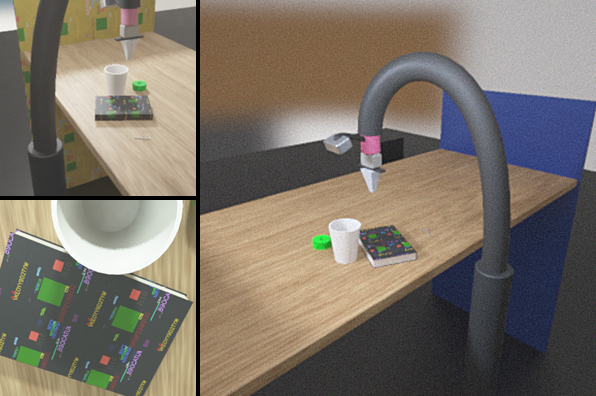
Is the camera more than 20 centimeters away from the cup at (116, 211)?
yes

How much distance lies between the book at (80, 318) and the cup at (116, 211), point to point? Answer in cm. A rough figure will do.
10 centimeters

what is distance of point (6, 281) to the camera
Answer in cm. A rough figure will do.
28 centimeters

What's the distance between point (6, 281) and point (192, 292)? Answer in cm. A rough figure will do.
17 centimeters

What's the length of the vector from point (188, 211) to point (35, 261)? Answer in cm. A rough figure will do.
14 centimeters

the camera and the book at (80, 318) less than 10 centimeters apart?
no

Find the real distance, not the image one, between point (56, 217) and point (195, 392). Answer in cm. A rough figure will do.
25 centimeters

